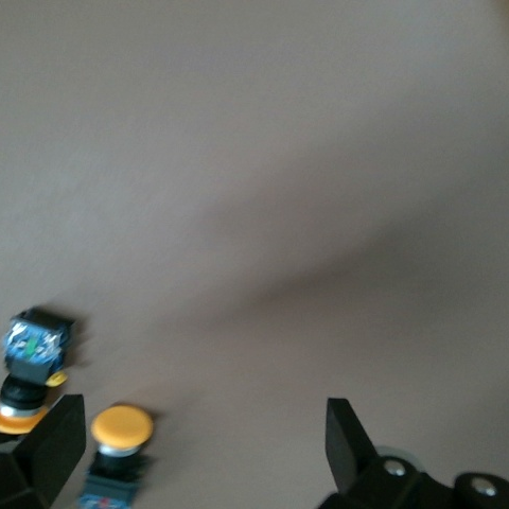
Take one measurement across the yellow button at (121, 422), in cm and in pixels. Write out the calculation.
Real size ≈ 3.2 cm
Endpoints: (121, 405), (121, 449)
Size in pixels = 449 − 405 = 44 px
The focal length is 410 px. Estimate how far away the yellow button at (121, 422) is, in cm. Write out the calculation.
Depth = focal length × real size ÷ size in pixels = 410 × 3.2 ÷ 44 = 29.8 cm
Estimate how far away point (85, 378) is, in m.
0.297
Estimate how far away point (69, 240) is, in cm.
27.9
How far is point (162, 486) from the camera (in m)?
0.312
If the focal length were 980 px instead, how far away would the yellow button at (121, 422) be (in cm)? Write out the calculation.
Depth = focal length × real size ÷ size in pixels = 980 × 3.2 ÷ 44 = 71.3 cm
